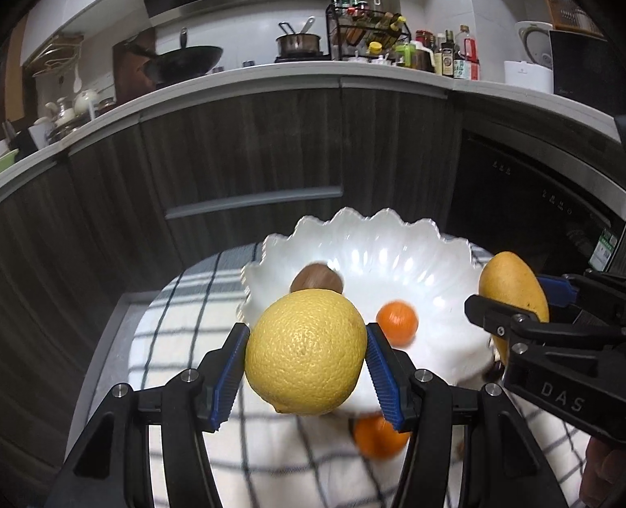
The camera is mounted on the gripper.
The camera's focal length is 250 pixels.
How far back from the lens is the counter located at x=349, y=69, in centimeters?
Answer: Somewhere near 53.6 centimeters.
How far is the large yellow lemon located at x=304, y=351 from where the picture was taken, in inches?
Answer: The camera is 3.3 inches from the large yellow lemon located at x=304, y=351.
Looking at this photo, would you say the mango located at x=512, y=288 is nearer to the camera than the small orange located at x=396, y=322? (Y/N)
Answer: Y
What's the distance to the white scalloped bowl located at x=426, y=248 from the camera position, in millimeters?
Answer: It's roughly 327 millimeters from the lens.
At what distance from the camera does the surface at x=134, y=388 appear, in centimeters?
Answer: Maybe 20.2 centimeters.
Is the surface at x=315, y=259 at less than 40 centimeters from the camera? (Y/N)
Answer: Y
